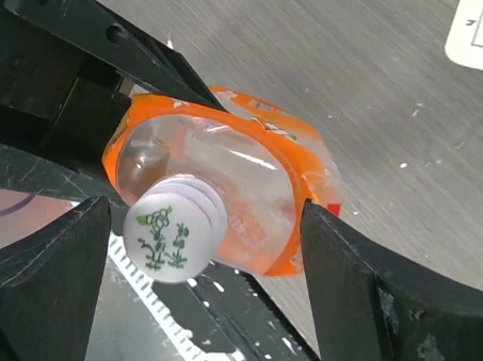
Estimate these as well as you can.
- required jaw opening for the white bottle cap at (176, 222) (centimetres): 3.4
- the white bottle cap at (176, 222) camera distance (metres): 0.140
